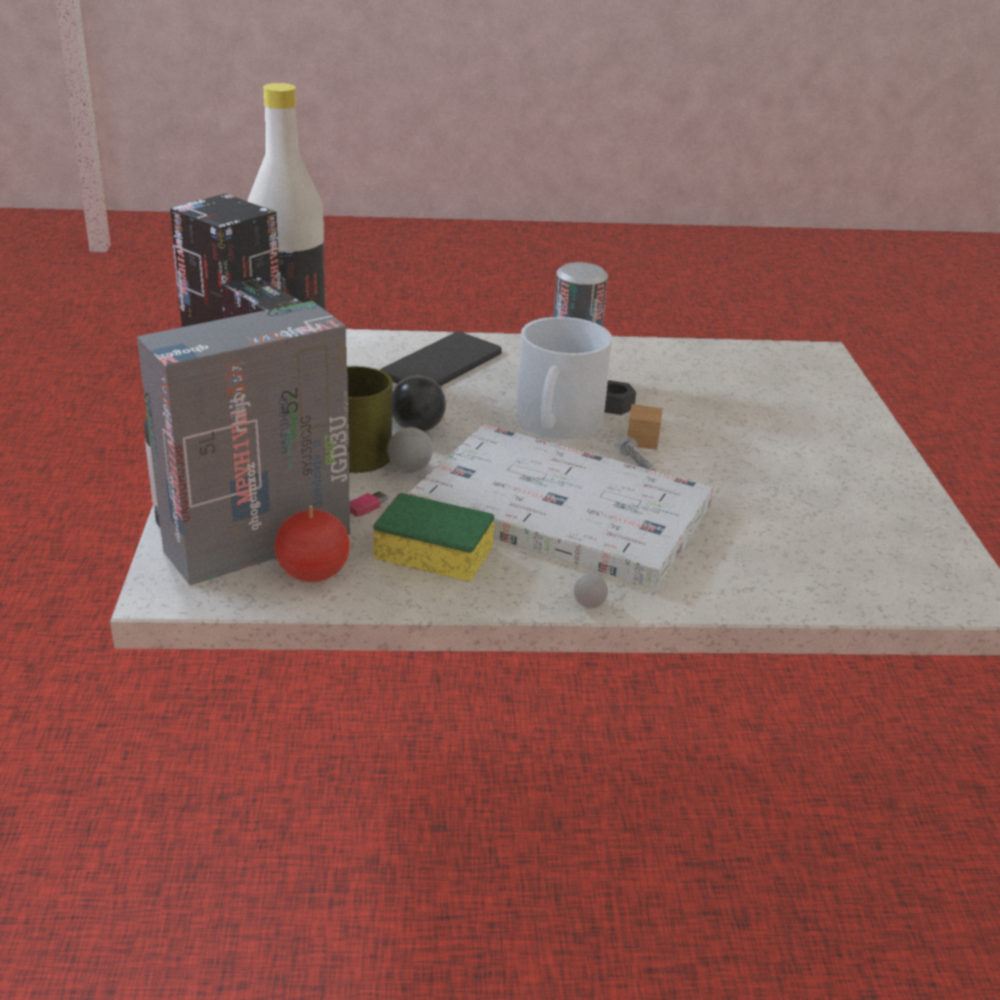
Q1. What's the camera's distance to the ball at [590, 590]?
A: 198.2 centimeters
B: 94.7 centimeters
C: 45.2 centimeters
D: 415.2 centimeters
A1. B

Q2. How long is the sponge at [433, 536], as best you can tell?
A: 10.1 centimeters
B: 5.0 centimeters
A2. A

